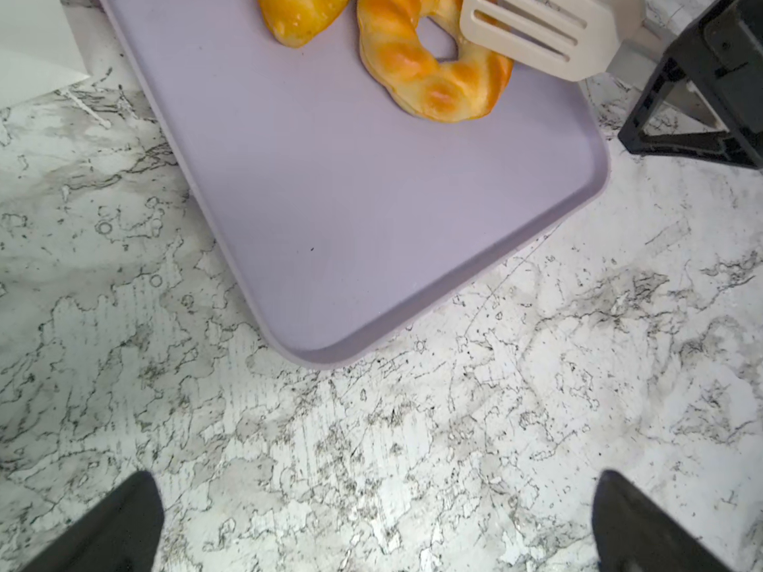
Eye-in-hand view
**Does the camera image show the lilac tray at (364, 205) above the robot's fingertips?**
yes

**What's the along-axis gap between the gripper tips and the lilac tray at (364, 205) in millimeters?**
166 mm

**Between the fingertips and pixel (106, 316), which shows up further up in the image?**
pixel (106, 316)

